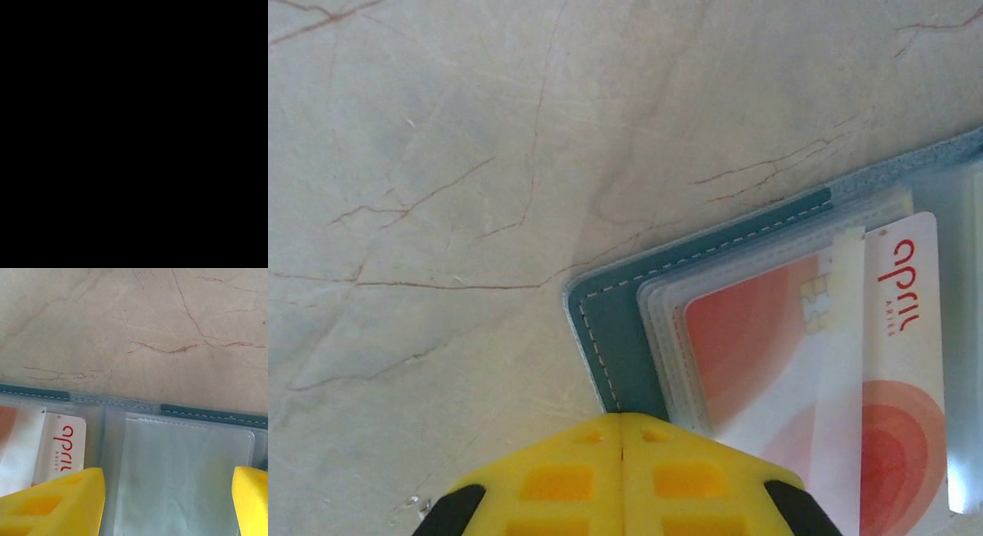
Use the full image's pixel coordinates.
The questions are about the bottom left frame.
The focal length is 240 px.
fingertips → the sleeve at pixel (185, 468) = 16 mm
